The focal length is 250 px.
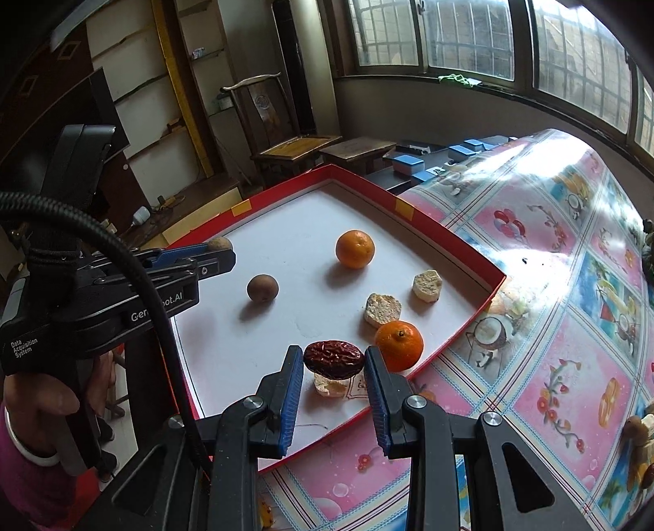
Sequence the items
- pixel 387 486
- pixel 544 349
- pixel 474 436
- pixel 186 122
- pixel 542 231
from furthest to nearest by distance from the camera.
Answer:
pixel 186 122 → pixel 542 231 → pixel 544 349 → pixel 387 486 → pixel 474 436

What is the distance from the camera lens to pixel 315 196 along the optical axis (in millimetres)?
324

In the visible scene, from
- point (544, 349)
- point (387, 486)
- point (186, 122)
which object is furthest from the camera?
point (186, 122)

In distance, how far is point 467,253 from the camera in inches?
7.94

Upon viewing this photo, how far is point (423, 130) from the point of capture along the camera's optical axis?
132.2 cm

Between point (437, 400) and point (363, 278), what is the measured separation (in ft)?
0.389

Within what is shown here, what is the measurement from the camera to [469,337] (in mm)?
173

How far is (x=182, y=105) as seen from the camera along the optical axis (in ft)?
4.200

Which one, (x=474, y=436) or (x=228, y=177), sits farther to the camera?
(x=228, y=177)

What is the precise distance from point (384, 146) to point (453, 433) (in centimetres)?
139.9

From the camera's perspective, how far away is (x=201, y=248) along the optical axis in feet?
0.634

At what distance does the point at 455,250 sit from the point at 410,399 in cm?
17.9

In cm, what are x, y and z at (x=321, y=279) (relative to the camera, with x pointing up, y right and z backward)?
(-1.3, -0.5, -22.5)

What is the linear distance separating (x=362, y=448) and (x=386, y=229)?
20.7 cm

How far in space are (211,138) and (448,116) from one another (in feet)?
5.125

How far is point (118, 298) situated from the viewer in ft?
0.263

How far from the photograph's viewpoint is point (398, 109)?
1364 millimetres

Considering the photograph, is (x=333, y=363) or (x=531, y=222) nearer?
(x=333, y=363)

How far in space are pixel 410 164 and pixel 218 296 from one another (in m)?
0.307

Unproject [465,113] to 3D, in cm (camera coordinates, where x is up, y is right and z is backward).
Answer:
(83.9, 72.9, -103.6)

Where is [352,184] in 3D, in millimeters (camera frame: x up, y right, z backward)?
(104, 32, -312)

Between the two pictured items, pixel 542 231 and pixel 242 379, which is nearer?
pixel 242 379

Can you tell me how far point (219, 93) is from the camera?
1.356 m
